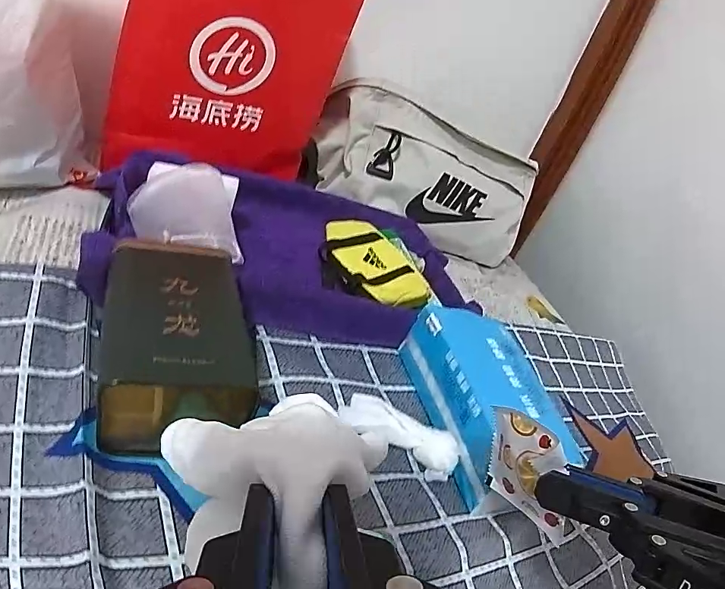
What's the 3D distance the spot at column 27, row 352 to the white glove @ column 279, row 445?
About 20.4 cm, straight-line.
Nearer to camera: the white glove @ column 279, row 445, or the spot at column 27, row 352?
The white glove @ column 279, row 445, by the look of it.
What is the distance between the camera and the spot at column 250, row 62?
The spot at column 250, row 62 sits about 42.7 cm away.
